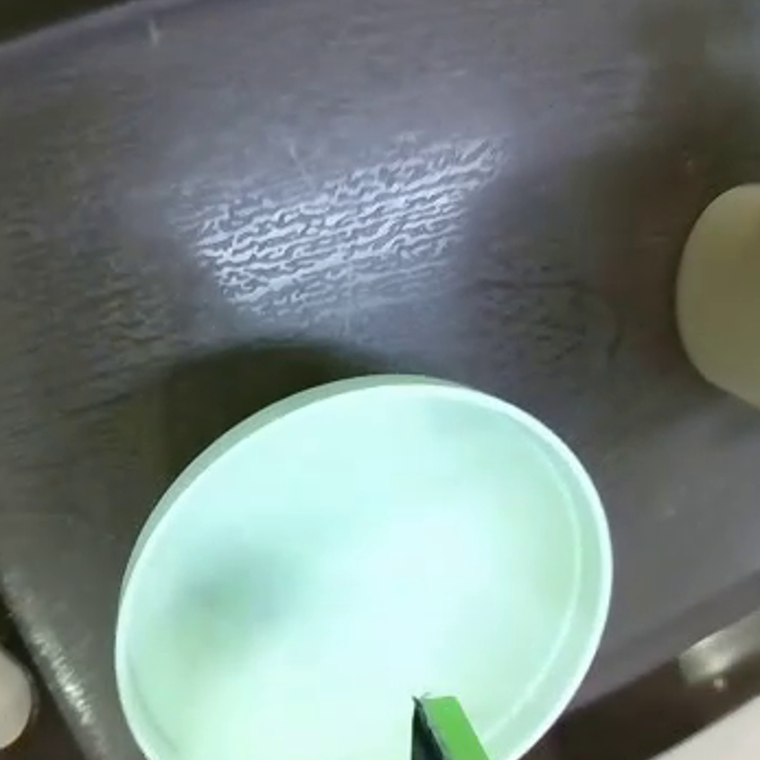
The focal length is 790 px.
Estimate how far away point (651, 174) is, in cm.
20.1
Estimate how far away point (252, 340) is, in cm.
19.5
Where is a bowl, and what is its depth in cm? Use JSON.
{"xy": [360, 603], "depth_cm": 20.6}
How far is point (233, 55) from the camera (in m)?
0.171
